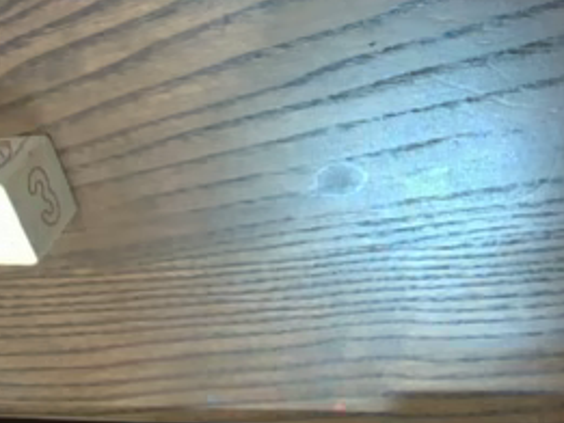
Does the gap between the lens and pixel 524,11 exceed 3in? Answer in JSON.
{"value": true}

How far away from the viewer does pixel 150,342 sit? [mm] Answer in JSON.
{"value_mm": 265}

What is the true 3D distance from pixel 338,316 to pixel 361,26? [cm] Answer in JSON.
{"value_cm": 9.8}

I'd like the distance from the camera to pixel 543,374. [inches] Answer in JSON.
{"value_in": 9.0}

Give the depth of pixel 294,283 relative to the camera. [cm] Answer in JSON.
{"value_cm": 23.0}

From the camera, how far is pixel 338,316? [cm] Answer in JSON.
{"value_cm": 23.4}

